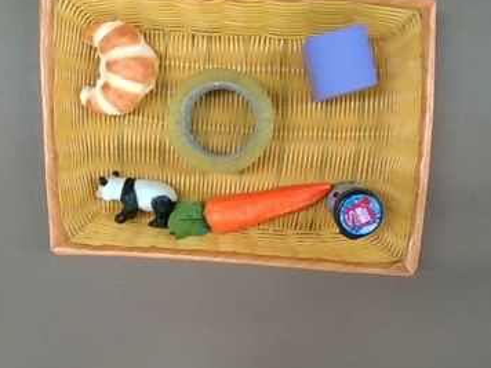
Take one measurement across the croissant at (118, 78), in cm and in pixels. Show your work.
Actual size ≈ 9.5 cm
Opposite edges: (117, 113), (122, 23)
Apparent size = √((122 − 117)² + (113 − 23)²) = 90 px
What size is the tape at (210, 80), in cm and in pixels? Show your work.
Actual size ≈ 11.2 cm
Opposite edges: (169, 114), (274, 127)
Apparent size = √((274 − 169)² + (127 − 114)²) = 106 px
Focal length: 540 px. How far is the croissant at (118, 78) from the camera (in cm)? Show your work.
Distance = focal length × actual size ÷ apparent size = 540 × 9.5 ÷ 90 = 57.0 cm
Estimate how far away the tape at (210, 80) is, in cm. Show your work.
Distance = focal length × actual size ÷ apparent size = 540 × 11.2 ÷ 106 = 57.1 cm
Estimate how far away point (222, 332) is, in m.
0.653
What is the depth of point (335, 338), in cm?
64.9
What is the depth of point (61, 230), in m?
0.583
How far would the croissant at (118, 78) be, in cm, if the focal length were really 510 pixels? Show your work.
Distance = focal length × actual size ÷ apparent size = 510 × 9.5 ÷ 90 = 53.8 cm
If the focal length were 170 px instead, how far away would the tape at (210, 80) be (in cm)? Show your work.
Distance = focal length × actual size ÷ apparent size = 170 × 11.2 ÷ 106 = 18.0 cm
